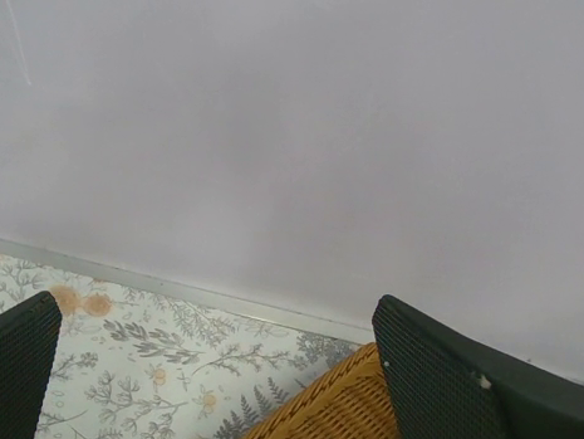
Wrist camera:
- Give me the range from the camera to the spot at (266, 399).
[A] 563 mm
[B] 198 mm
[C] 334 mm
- [A] 563 mm
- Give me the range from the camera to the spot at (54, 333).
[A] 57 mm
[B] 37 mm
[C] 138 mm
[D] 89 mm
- [C] 138 mm
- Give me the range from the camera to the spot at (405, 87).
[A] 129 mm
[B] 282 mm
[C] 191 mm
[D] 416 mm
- [D] 416 mm
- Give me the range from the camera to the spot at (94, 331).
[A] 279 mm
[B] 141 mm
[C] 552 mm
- [C] 552 mm
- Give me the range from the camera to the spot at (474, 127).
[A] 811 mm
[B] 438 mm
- [B] 438 mm
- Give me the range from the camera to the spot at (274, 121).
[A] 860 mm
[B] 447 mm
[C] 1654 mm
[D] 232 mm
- [B] 447 mm
